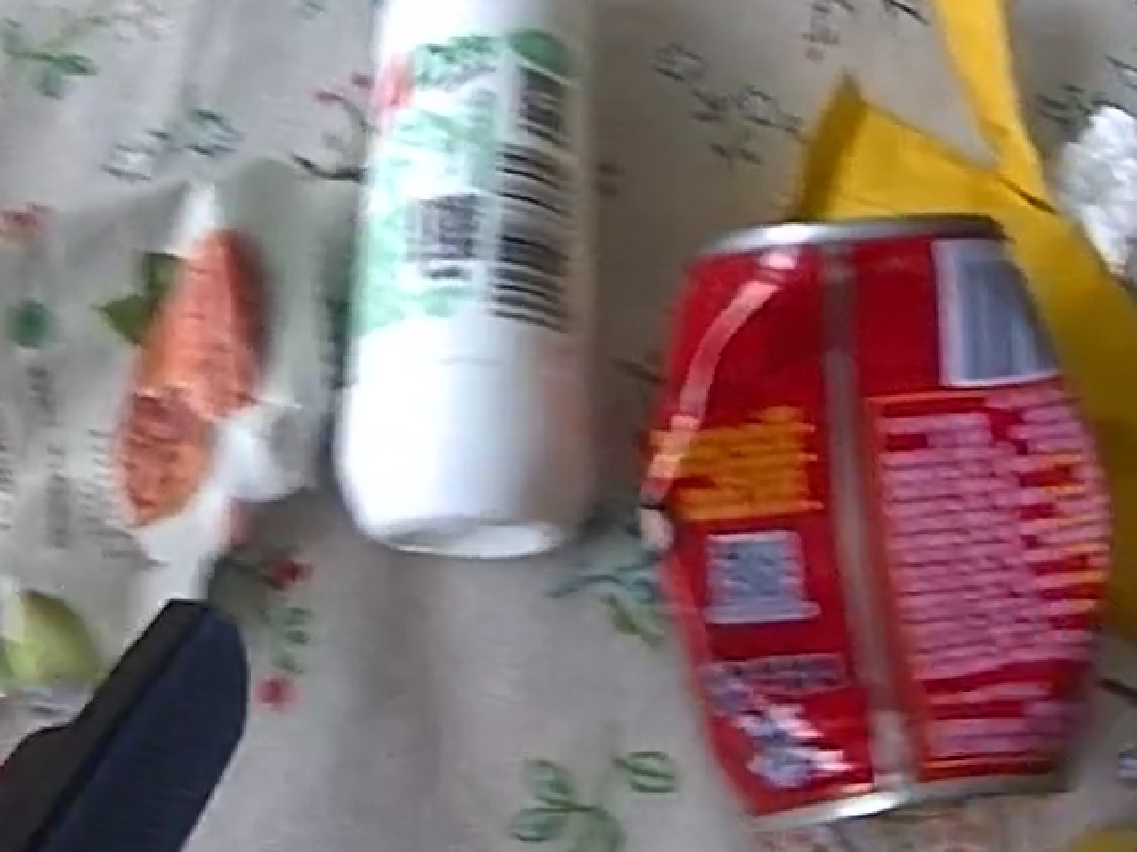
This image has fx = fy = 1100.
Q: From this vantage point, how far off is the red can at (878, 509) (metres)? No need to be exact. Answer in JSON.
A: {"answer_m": 0.15}
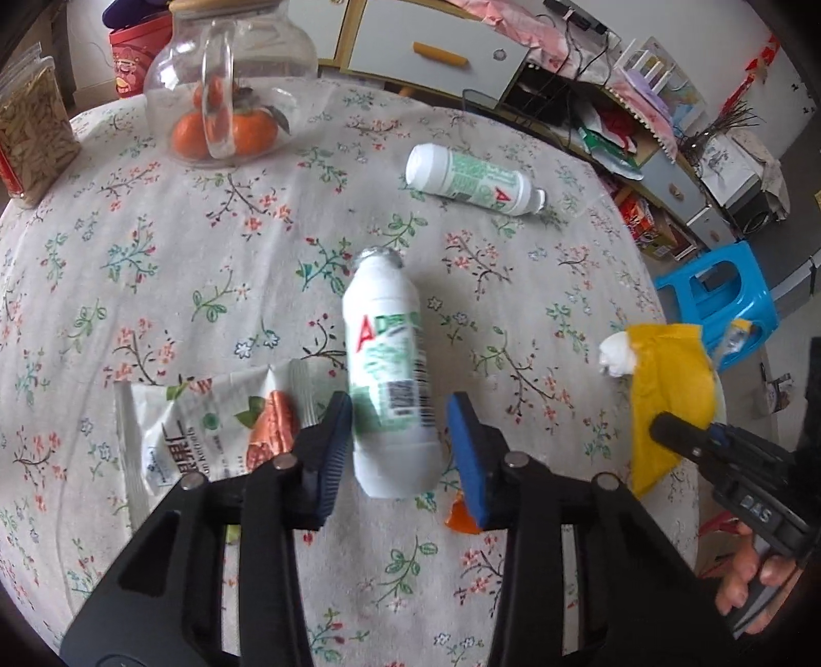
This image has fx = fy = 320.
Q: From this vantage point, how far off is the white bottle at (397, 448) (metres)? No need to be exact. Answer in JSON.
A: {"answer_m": 0.11}
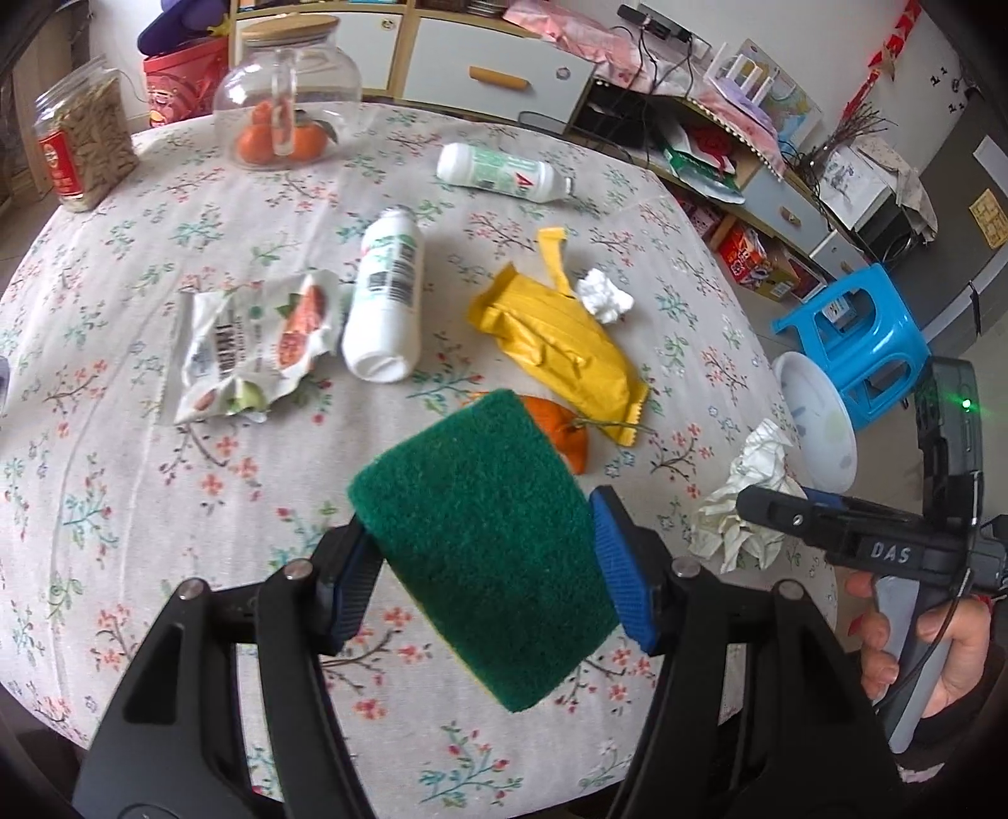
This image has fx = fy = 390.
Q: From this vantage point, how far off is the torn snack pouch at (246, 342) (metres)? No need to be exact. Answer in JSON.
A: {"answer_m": 0.17}
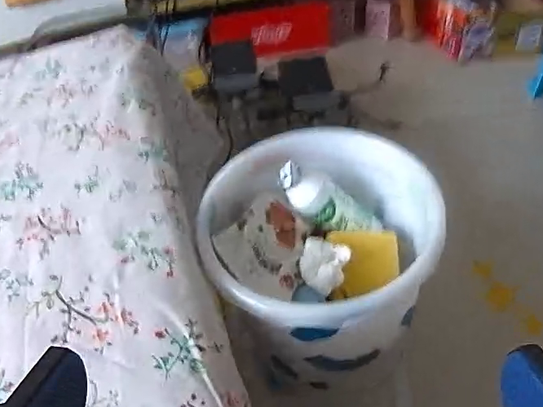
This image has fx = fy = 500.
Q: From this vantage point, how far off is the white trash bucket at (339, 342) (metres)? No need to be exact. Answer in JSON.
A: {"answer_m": 0.36}
